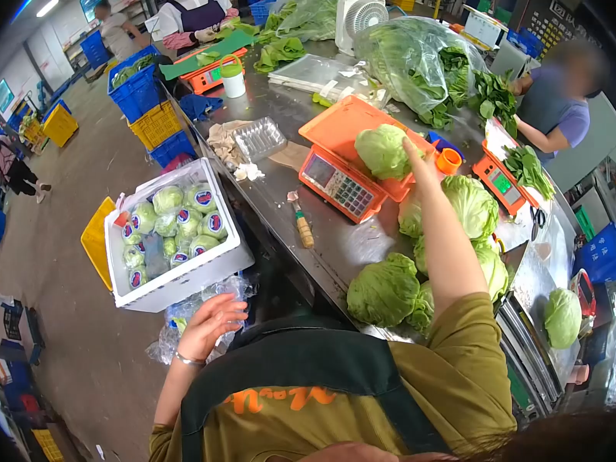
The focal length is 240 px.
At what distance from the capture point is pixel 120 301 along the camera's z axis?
0.663 meters

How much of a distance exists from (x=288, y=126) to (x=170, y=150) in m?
1.206

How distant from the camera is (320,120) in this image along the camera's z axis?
571 mm

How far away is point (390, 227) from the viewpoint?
1.937ft

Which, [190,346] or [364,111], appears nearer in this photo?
[190,346]

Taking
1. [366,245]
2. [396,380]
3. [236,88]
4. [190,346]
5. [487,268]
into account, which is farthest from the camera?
[236,88]

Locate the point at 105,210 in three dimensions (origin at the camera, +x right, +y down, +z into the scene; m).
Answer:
(-1.356, -0.143, 1.141)

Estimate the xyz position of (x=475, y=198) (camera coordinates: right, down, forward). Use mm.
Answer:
(366, -72, 420)

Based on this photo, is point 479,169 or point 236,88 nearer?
point 479,169

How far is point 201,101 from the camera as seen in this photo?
0.725 metres

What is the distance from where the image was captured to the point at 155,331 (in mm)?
1246

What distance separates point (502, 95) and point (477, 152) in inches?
10.81

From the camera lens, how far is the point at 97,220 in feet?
3.607

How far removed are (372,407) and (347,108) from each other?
66.4 centimetres

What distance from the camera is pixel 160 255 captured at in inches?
34.27

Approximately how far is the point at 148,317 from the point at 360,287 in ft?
5.426

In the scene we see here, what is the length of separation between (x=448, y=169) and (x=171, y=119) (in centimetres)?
160.5

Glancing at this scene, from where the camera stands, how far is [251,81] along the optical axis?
864 millimetres

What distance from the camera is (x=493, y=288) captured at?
0.352 m

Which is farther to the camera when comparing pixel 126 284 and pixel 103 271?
pixel 103 271

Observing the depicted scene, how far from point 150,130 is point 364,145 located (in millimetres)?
1480

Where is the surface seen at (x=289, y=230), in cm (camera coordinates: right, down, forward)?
(-4.7, -0.1, 59.0)

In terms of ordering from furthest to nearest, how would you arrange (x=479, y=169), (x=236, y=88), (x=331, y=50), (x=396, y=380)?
1. (x=331, y=50)
2. (x=236, y=88)
3. (x=479, y=169)
4. (x=396, y=380)
